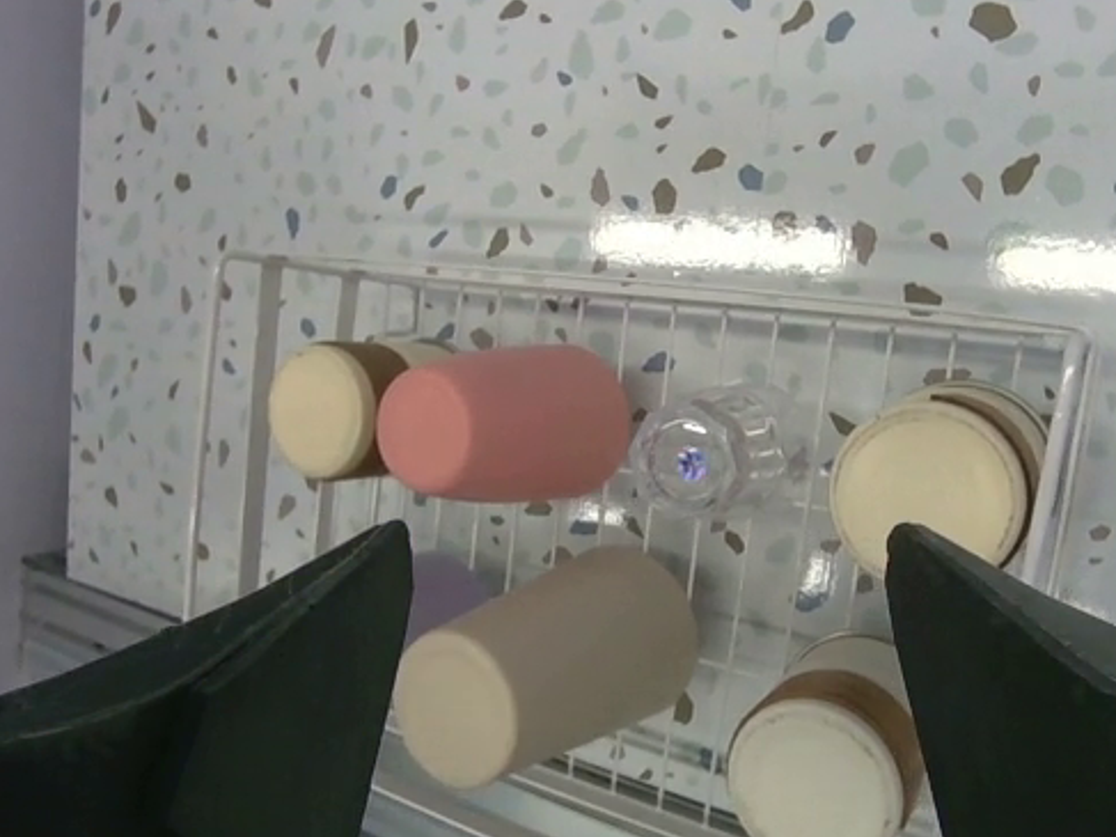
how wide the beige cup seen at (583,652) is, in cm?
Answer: 6.6 cm
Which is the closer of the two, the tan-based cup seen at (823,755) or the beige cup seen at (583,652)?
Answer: The tan-based cup
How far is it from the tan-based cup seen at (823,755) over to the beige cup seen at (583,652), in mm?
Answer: 105 mm
